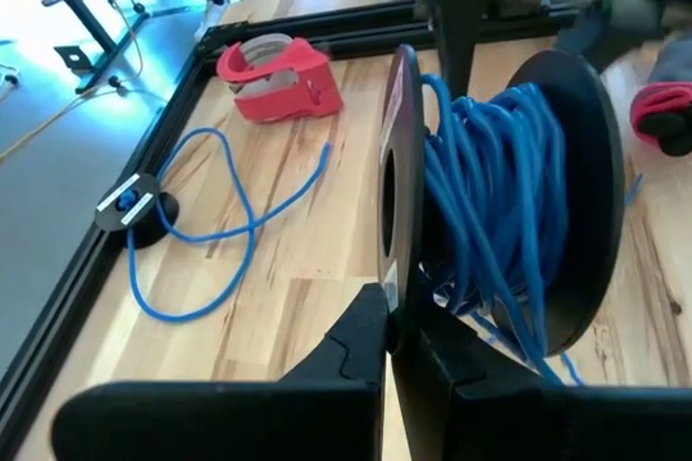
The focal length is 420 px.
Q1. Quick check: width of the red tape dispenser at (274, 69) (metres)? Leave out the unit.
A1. 0.106

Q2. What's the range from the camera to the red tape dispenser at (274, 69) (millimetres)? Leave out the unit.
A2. 402

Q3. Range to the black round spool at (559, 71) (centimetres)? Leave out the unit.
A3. 11.0

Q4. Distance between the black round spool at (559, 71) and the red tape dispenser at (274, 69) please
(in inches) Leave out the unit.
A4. 13.3

